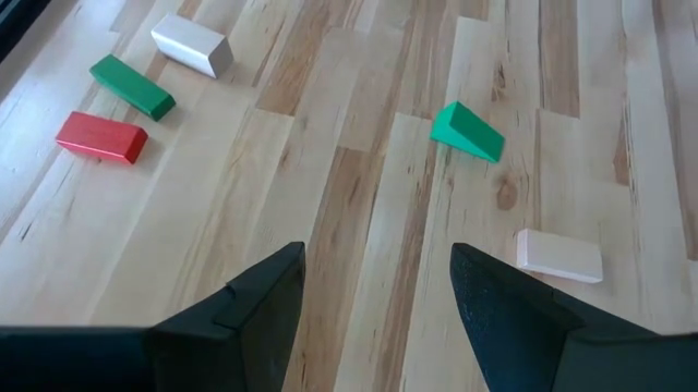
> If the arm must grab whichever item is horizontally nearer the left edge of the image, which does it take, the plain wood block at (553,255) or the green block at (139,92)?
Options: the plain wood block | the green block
the green block
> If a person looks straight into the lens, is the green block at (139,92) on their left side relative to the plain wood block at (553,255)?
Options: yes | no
no
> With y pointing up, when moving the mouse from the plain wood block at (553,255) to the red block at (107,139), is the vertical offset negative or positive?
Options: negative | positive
positive
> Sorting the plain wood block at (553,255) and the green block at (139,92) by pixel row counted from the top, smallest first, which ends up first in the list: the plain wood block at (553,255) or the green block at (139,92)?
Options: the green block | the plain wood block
the green block
